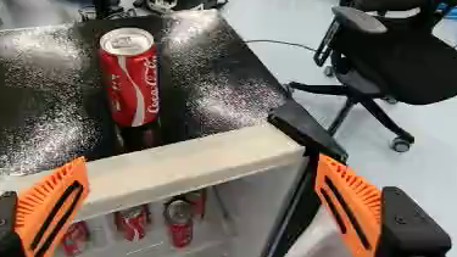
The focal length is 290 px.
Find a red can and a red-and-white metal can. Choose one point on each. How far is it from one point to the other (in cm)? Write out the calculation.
Red can: at (132, 221), depth: about 56.9 cm
Red-and-white metal can: at (178, 212), depth: about 58.1 cm
Difference in the image plane: about 9.1 cm
Depth difference = 58.1 - 56.9 = 1.2 cm
Straight-line distance = sqrt(difference in the image plane^2 + depth difference^2) = sqrt(9.1^2 + 1.2^2) = 9.2 cm
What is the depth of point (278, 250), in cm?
46.5
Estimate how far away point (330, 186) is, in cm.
16.0
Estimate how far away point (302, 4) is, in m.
2.774
